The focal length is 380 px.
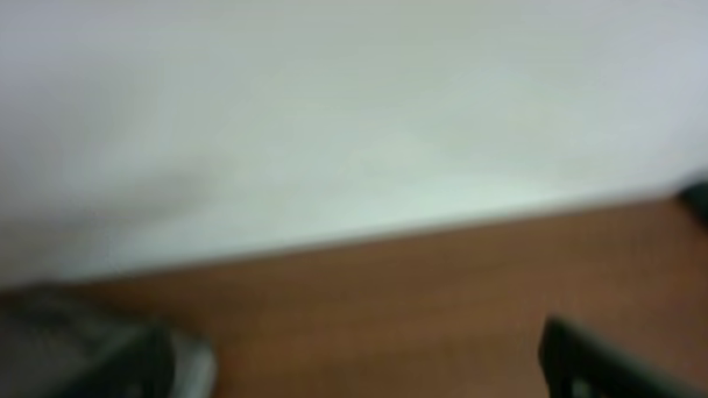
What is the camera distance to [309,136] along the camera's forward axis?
345 mm

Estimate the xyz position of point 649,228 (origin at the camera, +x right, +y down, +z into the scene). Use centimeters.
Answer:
(39.7, 4.0, 49.6)

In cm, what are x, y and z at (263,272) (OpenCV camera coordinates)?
(-11.3, 9.3, 47.4)

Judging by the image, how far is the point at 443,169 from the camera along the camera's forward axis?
16.69 inches

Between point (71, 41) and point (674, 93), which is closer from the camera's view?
point (71, 41)

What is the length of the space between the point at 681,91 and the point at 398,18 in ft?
1.081

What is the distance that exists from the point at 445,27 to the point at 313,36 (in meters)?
0.095

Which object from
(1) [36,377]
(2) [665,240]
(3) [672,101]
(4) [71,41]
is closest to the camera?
(4) [71,41]

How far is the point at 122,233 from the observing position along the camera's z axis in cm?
42.2

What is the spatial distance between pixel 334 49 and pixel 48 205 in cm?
31.4

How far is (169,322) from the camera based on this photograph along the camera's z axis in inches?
17.40

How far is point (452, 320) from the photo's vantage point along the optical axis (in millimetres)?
437

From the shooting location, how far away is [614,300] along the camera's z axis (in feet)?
1.461

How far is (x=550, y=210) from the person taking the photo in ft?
1.688

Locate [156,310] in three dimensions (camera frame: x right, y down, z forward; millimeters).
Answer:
(-235, 133, 451)

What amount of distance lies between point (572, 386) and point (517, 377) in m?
0.379

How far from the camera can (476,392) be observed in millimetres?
397

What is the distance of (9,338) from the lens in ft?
1.283

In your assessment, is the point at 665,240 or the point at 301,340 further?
the point at 665,240

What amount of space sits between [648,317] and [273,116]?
1.570 ft

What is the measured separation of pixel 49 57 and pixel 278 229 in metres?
0.282

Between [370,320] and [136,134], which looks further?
[370,320]

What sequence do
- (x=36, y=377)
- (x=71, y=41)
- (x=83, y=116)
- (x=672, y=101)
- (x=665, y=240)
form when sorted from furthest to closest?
(x=665, y=240) > (x=672, y=101) > (x=36, y=377) > (x=83, y=116) > (x=71, y=41)
